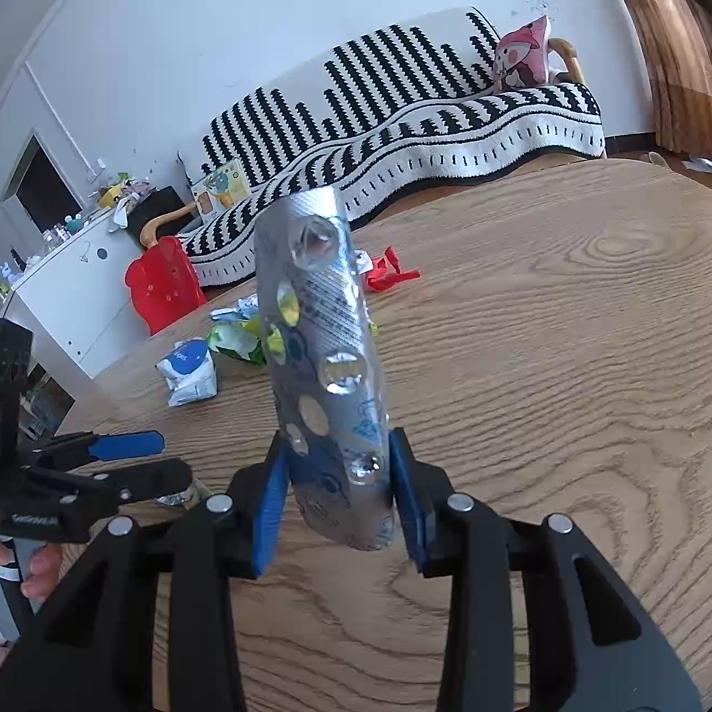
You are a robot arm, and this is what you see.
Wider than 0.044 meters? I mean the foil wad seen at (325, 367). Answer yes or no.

No

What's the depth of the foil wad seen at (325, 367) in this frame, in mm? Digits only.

90

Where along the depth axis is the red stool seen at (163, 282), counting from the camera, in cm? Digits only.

103.6

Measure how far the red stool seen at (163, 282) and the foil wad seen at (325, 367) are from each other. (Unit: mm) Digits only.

1158

